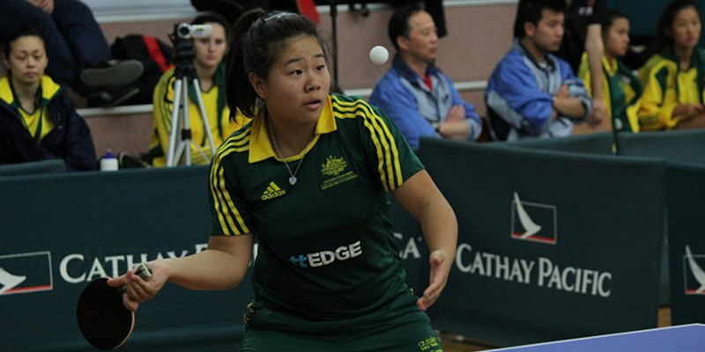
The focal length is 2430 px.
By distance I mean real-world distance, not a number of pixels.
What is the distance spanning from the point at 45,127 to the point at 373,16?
4.09 m

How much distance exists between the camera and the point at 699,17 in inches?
701

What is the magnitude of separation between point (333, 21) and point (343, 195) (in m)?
8.37

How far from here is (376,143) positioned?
259 inches

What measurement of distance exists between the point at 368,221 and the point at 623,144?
6.80 meters

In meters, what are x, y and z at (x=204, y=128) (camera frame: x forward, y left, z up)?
(14.16, 0.86, 0.28)

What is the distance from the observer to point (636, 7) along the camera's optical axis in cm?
2039

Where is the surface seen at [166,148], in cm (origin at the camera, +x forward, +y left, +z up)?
(1409, 107, 16)

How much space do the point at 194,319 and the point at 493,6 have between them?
22.8 ft

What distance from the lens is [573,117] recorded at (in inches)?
605

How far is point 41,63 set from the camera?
13555 millimetres

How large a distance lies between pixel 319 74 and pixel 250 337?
84 centimetres

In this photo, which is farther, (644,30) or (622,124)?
(644,30)

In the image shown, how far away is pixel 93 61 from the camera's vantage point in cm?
1477

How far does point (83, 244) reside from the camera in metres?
11.2

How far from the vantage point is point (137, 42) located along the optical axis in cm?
1520

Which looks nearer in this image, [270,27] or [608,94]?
[270,27]

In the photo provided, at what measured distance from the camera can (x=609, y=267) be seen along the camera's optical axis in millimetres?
11211

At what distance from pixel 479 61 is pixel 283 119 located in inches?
457

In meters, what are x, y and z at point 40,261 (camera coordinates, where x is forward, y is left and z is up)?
(11.11, 1.43, -0.39)

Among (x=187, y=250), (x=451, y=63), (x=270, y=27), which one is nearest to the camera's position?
(x=270, y=27)

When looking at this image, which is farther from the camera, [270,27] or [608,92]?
[608,92]

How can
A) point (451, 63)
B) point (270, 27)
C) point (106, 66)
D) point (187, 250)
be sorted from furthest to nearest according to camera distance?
point (451, 63), point (106, 66), point (187, 250), point (270, 27)
